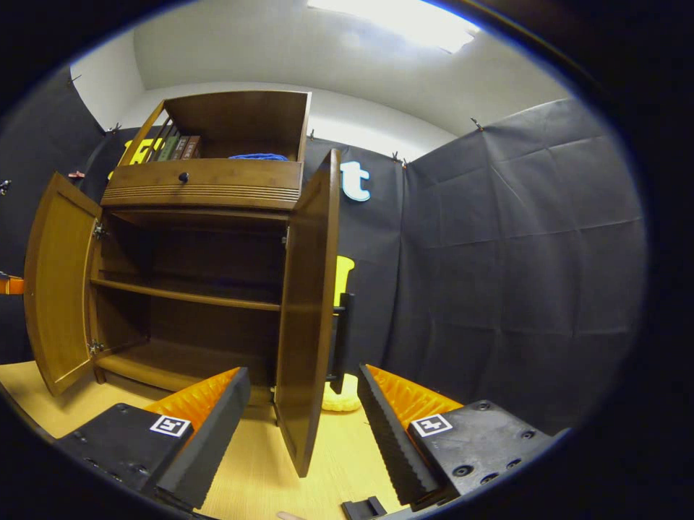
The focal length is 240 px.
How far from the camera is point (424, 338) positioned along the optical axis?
101.9cm

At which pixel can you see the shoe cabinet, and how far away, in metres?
[200,184], 0.437 metres

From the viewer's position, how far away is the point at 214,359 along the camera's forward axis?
25.84 inches

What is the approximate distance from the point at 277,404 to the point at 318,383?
12.64 inches

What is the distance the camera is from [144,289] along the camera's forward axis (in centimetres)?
36.8

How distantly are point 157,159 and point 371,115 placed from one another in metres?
2.183

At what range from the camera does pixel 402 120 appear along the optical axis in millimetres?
2184

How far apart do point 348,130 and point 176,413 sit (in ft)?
7.641

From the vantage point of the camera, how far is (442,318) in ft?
3.133

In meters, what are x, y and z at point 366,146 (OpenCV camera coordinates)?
(0.162, -0.855, 1.376)

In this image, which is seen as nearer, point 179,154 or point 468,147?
point 179,154

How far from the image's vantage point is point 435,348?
943mm

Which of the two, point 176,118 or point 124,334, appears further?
point 176,118

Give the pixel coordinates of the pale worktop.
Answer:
[265,469]

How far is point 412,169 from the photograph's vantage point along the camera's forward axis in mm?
1309

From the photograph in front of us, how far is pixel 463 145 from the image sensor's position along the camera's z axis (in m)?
0.943

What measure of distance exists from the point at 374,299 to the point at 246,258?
0.707m

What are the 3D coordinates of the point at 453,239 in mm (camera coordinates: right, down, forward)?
(493, -107, 981)

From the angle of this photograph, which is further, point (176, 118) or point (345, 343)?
point (176, 118)
